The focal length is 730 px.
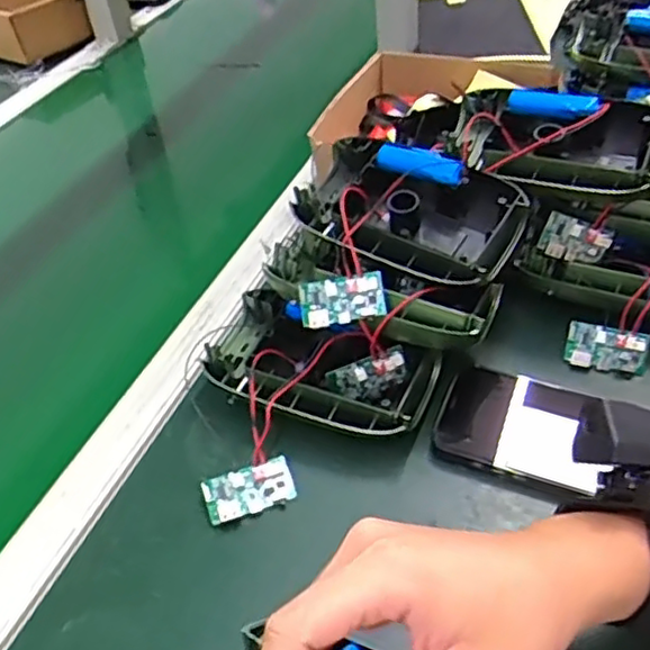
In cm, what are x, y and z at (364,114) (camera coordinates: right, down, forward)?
(4.1, -21.8, 74.1)

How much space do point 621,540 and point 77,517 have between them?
1.063ft

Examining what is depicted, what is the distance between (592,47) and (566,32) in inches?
12.24

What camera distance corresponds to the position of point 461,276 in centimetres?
47.1

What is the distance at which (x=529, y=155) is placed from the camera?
51.6 centimetres

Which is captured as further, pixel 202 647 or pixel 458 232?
pixel 458 232

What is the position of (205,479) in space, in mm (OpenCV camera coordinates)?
(-78, 100, 478)

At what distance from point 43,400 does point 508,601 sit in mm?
1052

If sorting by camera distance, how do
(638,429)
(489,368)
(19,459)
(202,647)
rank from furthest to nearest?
(19,459), (489,368), (202,647), (638,429)

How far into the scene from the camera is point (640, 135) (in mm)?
527

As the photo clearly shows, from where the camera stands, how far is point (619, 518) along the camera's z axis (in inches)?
12.98

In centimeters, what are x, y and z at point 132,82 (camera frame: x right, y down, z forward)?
(-28.7, -36.1, 107.6)

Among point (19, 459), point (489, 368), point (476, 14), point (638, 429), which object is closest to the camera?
point (638, 429)

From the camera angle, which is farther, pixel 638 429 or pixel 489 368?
pixel 489 368

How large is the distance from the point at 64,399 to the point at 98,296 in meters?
0.179

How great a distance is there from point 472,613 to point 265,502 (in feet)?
0.696

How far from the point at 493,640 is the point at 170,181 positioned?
1.038m

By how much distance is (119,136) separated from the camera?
1.134 m

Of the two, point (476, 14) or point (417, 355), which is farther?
point (476, 14)

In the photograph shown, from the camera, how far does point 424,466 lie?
0.472 meters

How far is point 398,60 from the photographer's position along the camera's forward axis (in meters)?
0.765

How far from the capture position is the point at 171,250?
1256 millimetres

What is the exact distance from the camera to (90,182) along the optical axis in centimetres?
115.3
